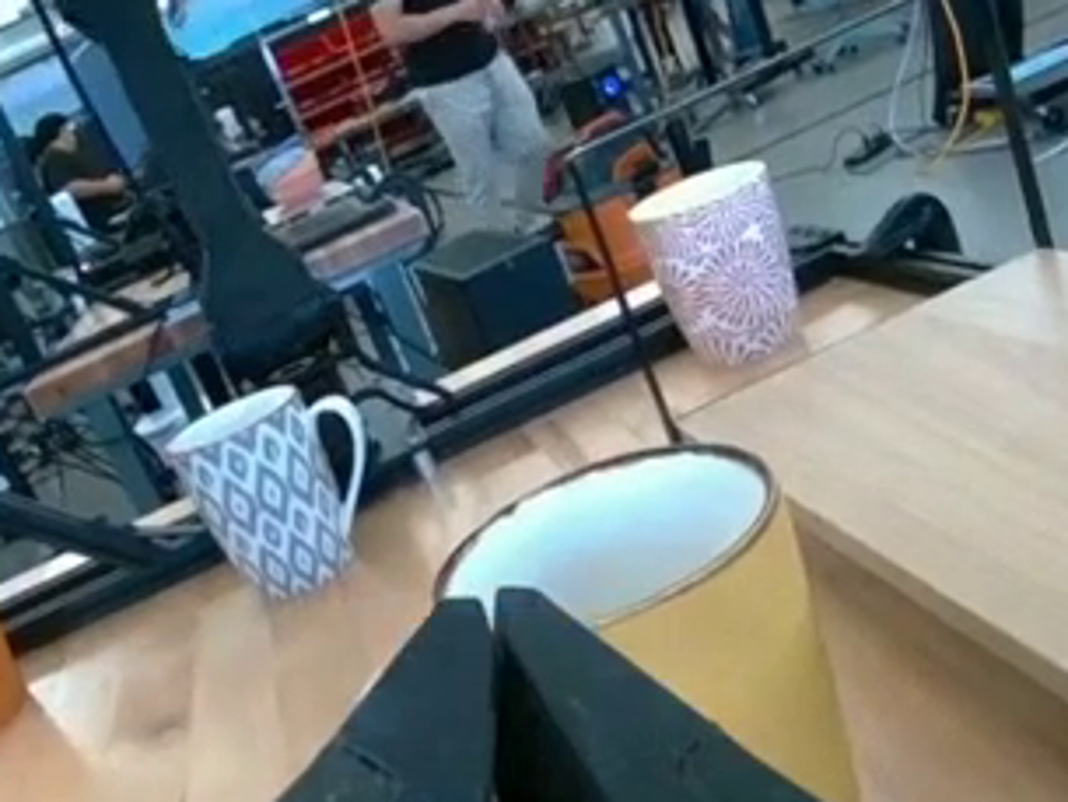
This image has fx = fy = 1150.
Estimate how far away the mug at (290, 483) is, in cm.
66.9
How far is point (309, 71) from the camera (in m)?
4.216
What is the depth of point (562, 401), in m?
0.799
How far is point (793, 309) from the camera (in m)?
0.722
